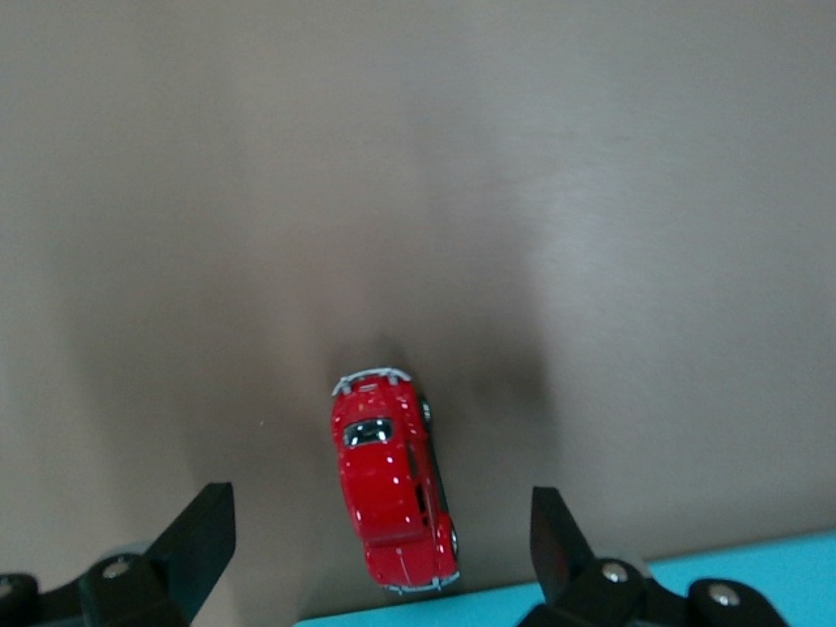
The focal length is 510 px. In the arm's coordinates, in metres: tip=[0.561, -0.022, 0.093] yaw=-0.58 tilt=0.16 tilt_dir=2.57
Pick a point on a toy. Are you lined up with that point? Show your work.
Toy: pixel (382, 418)
Going straight down, the gripper lands at: (422, 424)
Offset right in the image ≈ -0.017 m
Offset up in the image ≈ 0.004 m
Image right, in the arm's axes = (cos(yaw), sin(yaw)) = (cos(-0.58), sin(-0.58)) = (0.836, -0.548)
Image up, in the arm's axes = (-sin(yaw), cos(yaw)) = (0.548, 0.836)
Move = offset right × image right + offset up × image up = -0.017 × (0.836, -0.548) + 0.004 × (0.548, 0.836) = (-0.012, 0.013) m
Target = tip + move = (0.561, -0.022) + (-0.012, 0.013) = (0.549, -0.009) m
Distance to move = √((-0.012)² + 0.013²) = 0.018 m
Lined up (within 0.02 m)? 0.018 < 0.02, so yes
